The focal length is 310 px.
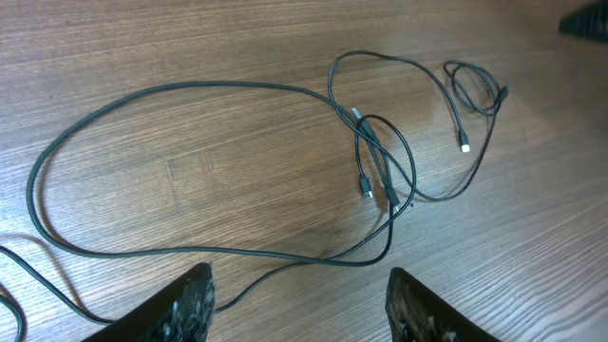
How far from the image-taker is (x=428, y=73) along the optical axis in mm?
403

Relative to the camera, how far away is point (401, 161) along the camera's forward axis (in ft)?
1.203

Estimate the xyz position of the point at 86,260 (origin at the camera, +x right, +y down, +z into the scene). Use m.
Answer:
(-0.175, 0.072, 0.246)

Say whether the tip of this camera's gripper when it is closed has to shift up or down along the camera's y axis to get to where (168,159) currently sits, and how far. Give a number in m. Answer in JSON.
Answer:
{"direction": "up", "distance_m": 0.045}

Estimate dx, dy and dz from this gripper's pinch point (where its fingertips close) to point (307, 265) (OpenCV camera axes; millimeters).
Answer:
(4, 60, 213)

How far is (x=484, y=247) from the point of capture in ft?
1.282

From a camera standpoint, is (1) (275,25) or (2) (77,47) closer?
(2) (77,47)

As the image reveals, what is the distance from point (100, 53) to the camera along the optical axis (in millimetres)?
272

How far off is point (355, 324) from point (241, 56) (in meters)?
0.300

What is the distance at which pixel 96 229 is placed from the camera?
0.824 feet

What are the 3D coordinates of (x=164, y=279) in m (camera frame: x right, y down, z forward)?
(-0.120, 0.093, 0.263)

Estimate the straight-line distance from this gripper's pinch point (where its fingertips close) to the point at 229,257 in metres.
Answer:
0.206

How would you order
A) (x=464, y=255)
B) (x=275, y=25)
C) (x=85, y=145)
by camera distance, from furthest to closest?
(x=464, y=255), (x=275, y=25), (x=85, y=145)

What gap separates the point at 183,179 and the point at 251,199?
64mm

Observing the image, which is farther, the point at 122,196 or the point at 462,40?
the point at 462,40

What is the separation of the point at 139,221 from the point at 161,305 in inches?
8.92

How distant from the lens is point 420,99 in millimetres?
391

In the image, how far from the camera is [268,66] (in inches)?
12.85

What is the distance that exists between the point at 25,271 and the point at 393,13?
463mm

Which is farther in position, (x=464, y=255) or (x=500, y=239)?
(x=500, y=239)

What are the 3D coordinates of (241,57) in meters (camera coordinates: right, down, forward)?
(-0.065, -0.118, 0.318)

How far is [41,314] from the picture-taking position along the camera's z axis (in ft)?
0.758

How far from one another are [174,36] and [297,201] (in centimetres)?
20.2

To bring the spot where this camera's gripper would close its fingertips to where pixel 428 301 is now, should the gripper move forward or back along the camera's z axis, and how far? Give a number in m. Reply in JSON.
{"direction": "back", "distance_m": 0.025}

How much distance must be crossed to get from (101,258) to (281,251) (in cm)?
15.3

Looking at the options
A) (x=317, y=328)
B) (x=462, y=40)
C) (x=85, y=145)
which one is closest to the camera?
(x=85, y=145)

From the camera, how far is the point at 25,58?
25.3cm
